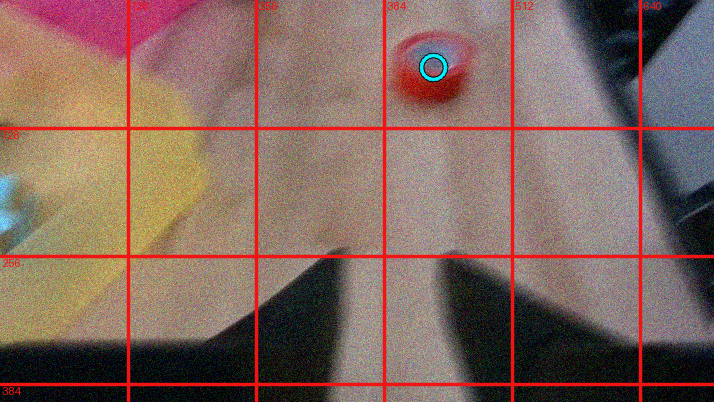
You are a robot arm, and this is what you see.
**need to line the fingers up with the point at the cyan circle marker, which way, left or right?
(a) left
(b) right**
b

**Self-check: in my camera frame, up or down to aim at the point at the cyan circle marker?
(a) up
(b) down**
a

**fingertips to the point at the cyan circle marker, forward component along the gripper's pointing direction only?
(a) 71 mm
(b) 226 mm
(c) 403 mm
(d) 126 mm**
b

